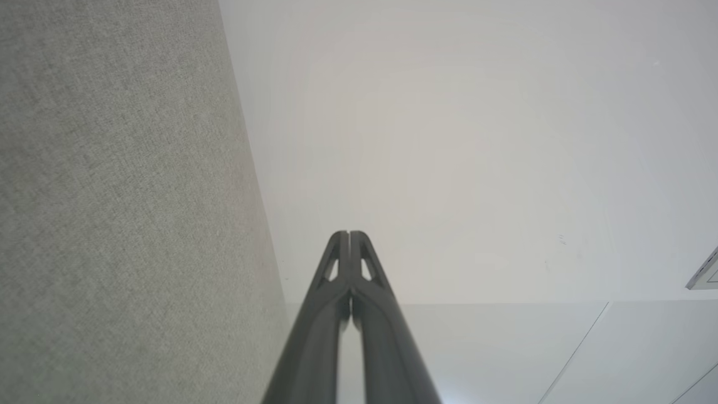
Question: whether point [151, 129] is farther from the viewer than point [24, 121]
Reply YES or NO.
Answer: YES.

Question: Is point [208, 141] in excess of 50 cm from the lens? Reply YES or NO.
Answer: NO.

Question: Compared to point [99, 188], how much farther from the lens is point [157, 393]? Tell me briefly.
Answer: 4 cm, approximately.

